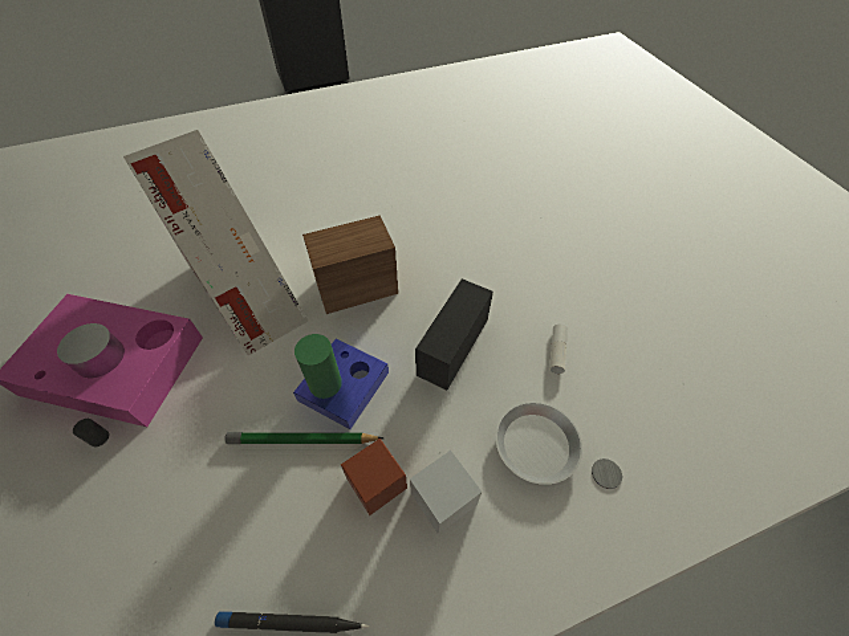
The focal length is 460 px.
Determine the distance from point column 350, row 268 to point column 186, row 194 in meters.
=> 0.165
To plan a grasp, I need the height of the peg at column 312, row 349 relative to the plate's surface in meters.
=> 0.059
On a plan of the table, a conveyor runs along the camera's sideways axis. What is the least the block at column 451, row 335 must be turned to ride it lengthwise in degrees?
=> 61
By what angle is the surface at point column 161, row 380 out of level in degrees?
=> 90
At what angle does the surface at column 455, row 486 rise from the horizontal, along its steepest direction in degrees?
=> 0
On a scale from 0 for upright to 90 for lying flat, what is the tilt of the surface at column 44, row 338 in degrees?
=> 90
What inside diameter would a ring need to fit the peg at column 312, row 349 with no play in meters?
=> 0.029
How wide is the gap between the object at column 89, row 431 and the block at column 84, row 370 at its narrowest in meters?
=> 0.010
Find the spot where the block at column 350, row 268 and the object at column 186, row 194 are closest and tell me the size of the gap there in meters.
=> 0.019
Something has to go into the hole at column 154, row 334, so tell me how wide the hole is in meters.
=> 0.034
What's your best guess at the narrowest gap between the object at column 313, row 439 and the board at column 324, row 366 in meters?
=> 0.005
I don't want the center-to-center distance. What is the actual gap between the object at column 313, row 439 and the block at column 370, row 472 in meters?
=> 0.011
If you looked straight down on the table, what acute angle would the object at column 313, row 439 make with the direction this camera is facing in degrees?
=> 90
